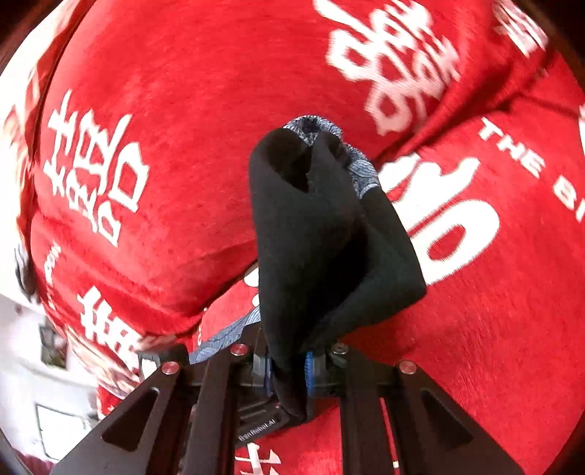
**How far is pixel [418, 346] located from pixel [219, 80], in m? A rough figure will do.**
0.31m

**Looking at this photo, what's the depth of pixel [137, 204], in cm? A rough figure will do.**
26cm

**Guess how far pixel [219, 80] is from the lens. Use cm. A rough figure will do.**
17cm

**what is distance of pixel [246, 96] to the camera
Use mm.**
182mm

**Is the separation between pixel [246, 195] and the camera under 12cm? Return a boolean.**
false

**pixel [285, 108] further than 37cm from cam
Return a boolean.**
false

